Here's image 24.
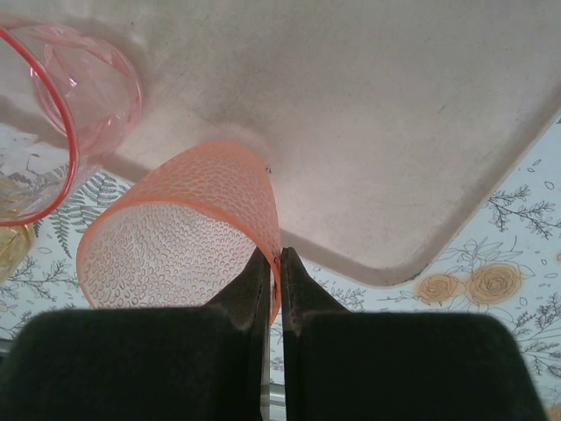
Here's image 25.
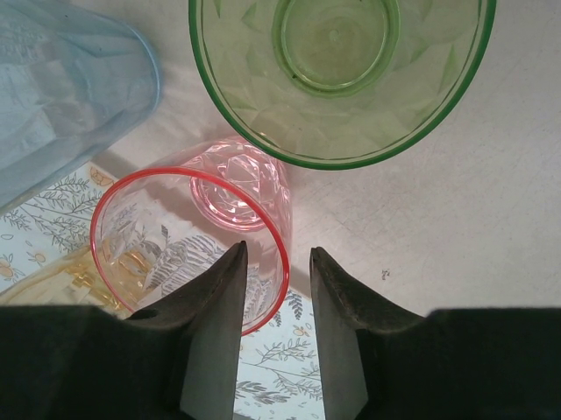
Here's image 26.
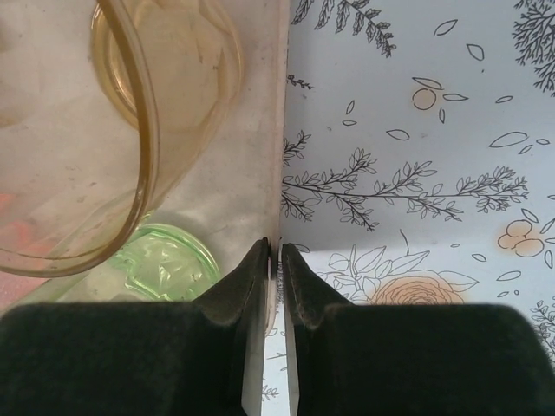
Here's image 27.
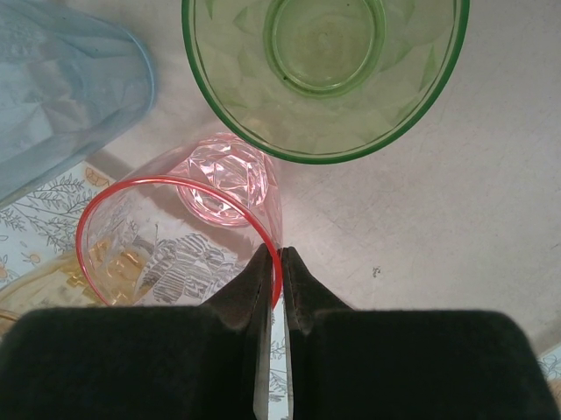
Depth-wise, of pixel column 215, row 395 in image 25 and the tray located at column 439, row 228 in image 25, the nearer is pixel column 215, row 395 in image 25.
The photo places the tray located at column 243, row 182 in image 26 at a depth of 13.9 cm.
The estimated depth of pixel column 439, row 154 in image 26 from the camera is 12.2 cm.
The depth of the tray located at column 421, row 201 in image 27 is 21.3 cm.
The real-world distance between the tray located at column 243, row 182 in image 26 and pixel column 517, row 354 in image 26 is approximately 11.6 cm.
